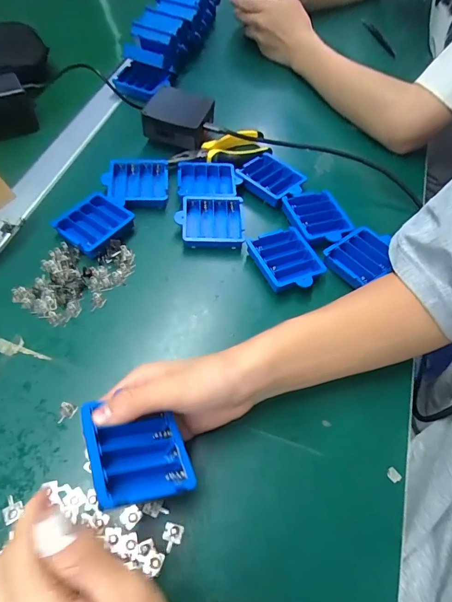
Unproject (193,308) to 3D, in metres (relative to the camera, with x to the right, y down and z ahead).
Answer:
(-0.034, 0.009, 0.386)

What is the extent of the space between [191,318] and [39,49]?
497 mm

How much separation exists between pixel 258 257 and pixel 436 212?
0.166 meters

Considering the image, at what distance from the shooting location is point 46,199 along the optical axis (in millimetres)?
438

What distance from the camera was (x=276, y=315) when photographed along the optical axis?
0.383m

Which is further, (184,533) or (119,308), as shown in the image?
(119,308)

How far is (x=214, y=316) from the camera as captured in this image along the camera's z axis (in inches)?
15.08

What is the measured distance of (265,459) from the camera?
31.0 cm

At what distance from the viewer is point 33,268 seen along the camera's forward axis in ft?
1.284

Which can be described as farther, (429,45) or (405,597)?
(429,45)

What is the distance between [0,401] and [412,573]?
0.369 m

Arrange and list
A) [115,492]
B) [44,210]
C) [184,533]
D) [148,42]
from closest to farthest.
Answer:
[115,492] → [184,533] → [44,210] → [148,42]

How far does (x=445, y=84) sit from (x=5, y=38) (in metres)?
0.606

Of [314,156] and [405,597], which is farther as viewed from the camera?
[314,156]

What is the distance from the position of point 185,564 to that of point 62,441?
0.138m

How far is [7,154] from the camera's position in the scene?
522 mm

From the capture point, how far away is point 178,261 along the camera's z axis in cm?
42.1

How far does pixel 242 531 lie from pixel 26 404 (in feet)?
0.704

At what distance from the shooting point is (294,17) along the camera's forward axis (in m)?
0.622

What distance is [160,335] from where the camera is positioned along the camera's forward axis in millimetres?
365

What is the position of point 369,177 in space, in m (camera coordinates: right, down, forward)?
(0.191, -0.164, 0.511)

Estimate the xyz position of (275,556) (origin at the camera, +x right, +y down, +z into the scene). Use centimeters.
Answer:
(3.8, 19.8, 27.6)

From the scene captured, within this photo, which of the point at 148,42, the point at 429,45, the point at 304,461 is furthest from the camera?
the point at 429,45
